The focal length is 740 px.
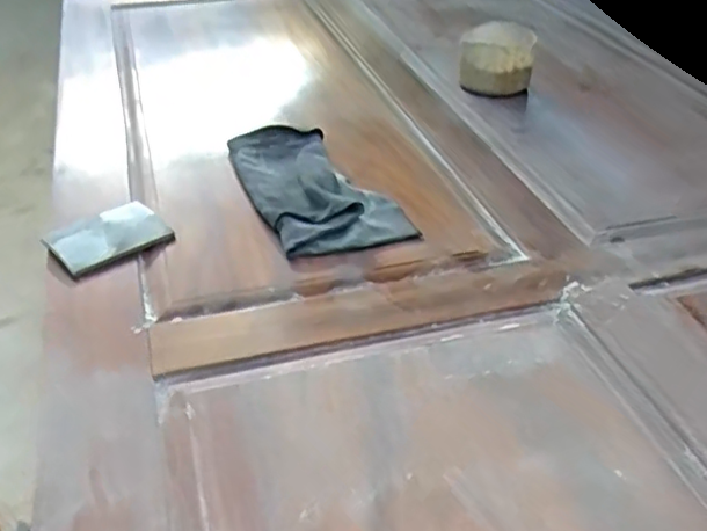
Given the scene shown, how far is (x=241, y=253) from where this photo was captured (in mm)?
649

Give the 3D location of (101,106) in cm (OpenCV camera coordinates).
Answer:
(-31.5, -19.9, 91.9)

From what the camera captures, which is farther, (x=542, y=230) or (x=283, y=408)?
(x=542, y=230)

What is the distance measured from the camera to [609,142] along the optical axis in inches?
33.78

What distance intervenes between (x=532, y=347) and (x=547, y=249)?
0.14 meters

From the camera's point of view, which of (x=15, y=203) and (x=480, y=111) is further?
(x=15, y=203)

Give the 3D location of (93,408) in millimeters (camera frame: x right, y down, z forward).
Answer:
(-181, 100, 509)

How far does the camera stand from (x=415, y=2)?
1187 millimetres

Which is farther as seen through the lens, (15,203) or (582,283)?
(15,203)

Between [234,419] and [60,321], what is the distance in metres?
0.19

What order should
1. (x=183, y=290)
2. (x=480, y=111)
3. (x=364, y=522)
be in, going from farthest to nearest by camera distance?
1. (x=480, y=111)
2. (x=183, y=290)
3. (x=364, y=522)

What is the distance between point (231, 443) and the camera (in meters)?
0.49

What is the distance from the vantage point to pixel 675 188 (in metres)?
0.77

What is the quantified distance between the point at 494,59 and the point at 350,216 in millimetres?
356

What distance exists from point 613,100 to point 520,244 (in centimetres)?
37.4

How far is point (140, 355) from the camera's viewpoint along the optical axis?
0.56 meters

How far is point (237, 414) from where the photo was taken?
50.8 cm

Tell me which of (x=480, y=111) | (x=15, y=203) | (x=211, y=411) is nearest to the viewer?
(x=211, y=411)

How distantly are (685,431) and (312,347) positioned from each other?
0.27 metres

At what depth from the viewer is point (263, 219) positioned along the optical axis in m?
0.68

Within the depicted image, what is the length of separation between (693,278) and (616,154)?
0.24 metres

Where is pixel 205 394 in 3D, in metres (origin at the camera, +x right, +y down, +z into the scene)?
(-0.106, 0.092, 0.525)

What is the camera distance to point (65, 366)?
554 millimetres
